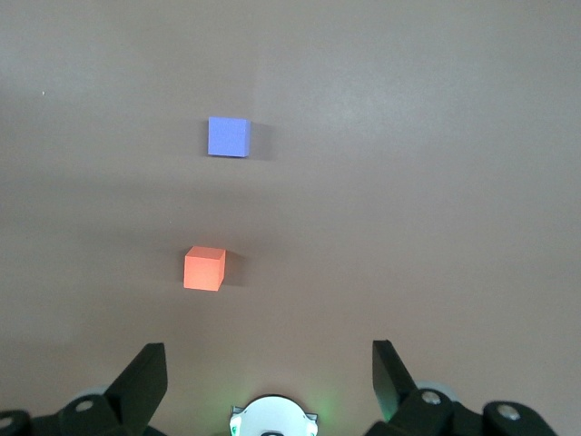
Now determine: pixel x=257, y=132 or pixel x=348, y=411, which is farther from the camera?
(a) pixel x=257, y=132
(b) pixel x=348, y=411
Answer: b
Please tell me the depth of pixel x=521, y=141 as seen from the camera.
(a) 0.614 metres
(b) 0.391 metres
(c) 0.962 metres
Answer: a
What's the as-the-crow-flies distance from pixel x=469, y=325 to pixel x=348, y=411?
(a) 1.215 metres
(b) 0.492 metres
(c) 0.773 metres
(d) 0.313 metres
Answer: d
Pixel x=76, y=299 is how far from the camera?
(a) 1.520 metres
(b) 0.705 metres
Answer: b
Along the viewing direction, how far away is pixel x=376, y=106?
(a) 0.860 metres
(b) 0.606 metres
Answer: b
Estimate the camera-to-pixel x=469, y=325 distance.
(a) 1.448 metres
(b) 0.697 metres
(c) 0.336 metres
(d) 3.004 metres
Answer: b
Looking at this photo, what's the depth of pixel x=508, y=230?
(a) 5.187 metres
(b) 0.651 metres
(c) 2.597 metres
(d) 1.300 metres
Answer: b
